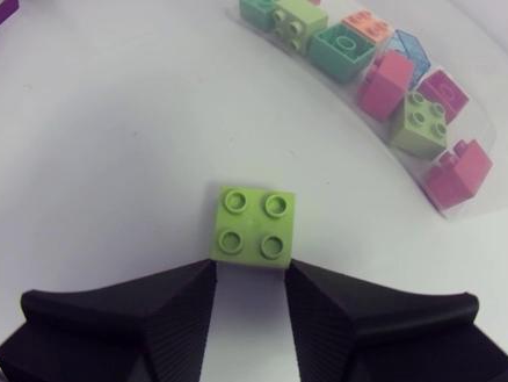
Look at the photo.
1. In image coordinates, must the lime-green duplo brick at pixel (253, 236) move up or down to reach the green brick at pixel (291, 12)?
up
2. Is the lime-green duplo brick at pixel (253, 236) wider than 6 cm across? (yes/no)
No.
